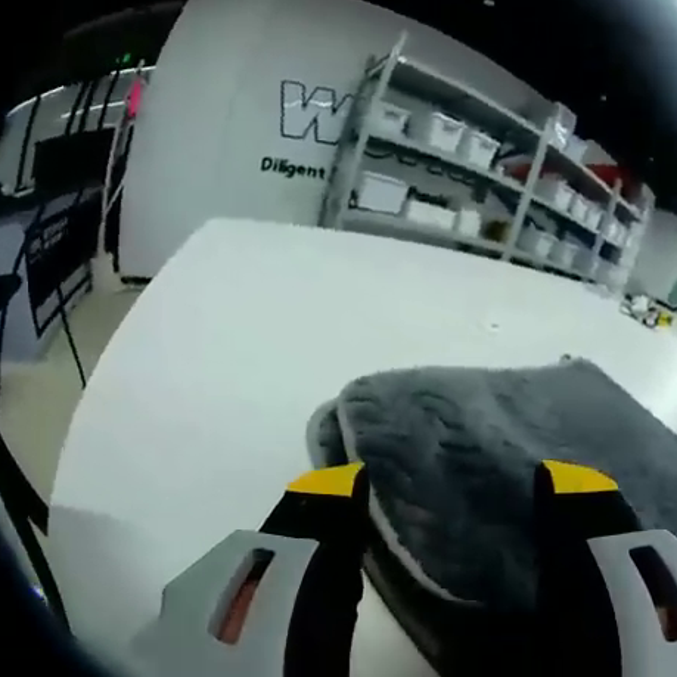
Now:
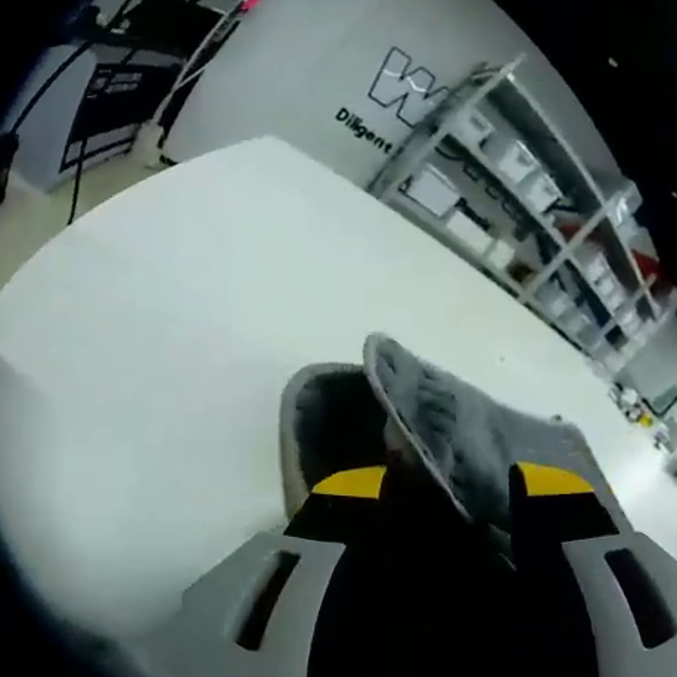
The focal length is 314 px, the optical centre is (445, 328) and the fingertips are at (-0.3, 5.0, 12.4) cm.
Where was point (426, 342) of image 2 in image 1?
[420, 344]
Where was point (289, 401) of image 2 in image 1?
[313, 441]
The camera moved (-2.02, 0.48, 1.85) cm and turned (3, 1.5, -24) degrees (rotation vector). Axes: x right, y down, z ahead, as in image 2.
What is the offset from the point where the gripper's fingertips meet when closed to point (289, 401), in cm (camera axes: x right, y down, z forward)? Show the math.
In image 1: (313, 441)
Lens distortion: too large to triangulate
Estimated depth ≈ 14.1 cm
Right of the camera ≈ -7.8 cm
Down from the camera ≈ 3.7 cm
Offset = (right, down, depth) − fingertips = (-7.8, 3.7, 14.1) − (-0.3, 5.0, 12.4) = (-7.5, -1.3, 1.7) cm
Between the fingers? no
